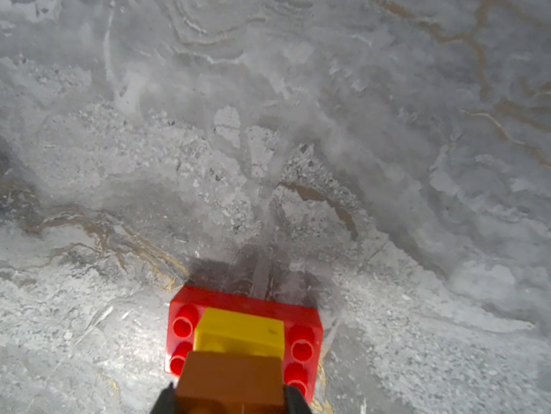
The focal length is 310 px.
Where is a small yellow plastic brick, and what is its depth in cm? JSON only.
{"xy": [237, 332], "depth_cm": 10.7}
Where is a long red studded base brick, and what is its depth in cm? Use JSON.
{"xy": [244, 301], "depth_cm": 14.0}
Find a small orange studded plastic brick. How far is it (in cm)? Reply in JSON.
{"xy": [229, 375], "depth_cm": 9.0}
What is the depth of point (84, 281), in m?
0.15
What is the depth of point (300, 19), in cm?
12.7
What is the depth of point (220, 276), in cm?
14.5
